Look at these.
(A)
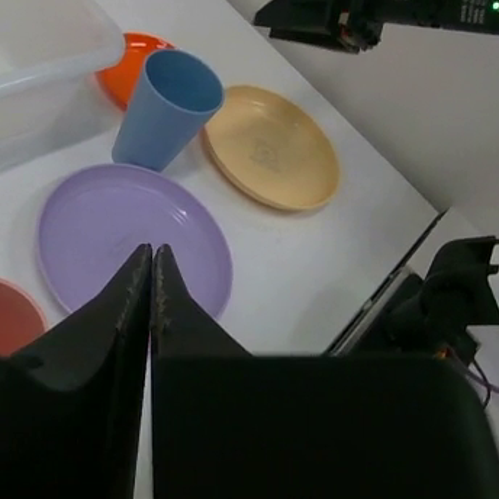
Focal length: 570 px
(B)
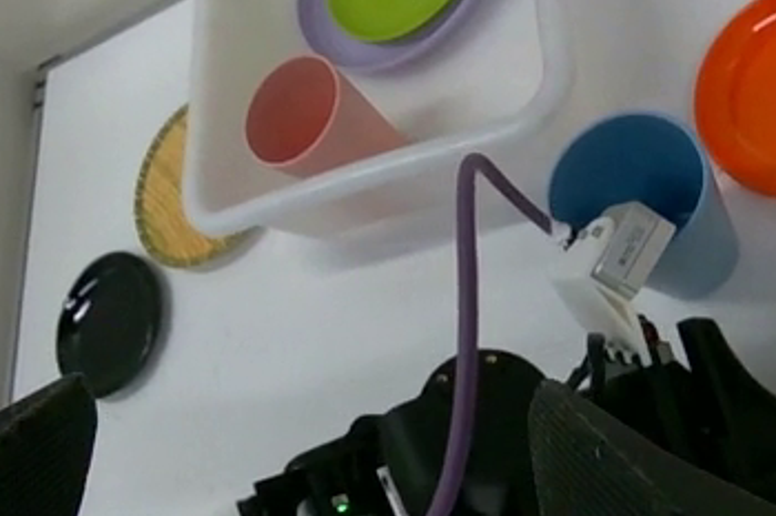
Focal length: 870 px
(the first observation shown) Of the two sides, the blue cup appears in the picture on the left.
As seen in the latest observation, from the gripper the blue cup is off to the right.
